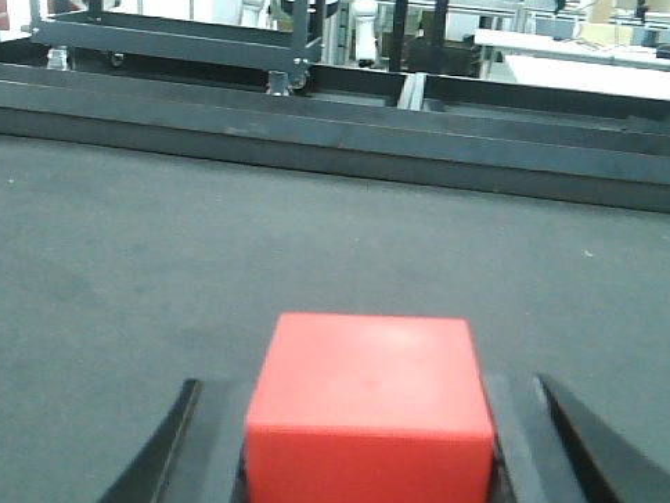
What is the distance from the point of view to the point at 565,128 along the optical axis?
1141 millimetres

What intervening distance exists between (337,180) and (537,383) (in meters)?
0.856

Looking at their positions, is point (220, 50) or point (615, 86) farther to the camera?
point (615, 86)

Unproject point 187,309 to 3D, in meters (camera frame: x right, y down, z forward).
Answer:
(-0.131, 0.052, 0.618)

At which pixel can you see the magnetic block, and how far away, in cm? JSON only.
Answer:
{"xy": [370, 459], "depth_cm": 9.4}

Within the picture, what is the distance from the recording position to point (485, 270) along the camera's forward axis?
2.398 feet

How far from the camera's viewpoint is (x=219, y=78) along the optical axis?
1769 mm

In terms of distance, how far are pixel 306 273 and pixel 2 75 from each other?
2.778 ft

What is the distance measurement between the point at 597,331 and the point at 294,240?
33.1 cm

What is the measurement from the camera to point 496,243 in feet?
2.623

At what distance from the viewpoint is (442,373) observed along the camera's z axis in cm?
10.6

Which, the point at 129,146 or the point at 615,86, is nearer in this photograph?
the point at 129,146

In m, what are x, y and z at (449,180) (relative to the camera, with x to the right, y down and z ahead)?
(0.160, -0.099, 0.954)

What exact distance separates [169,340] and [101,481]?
16.0 centimetres

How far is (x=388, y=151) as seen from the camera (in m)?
0.945

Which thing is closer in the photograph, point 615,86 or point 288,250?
point 288,250

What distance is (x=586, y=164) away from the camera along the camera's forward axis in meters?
0.910

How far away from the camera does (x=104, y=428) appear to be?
1.537ft
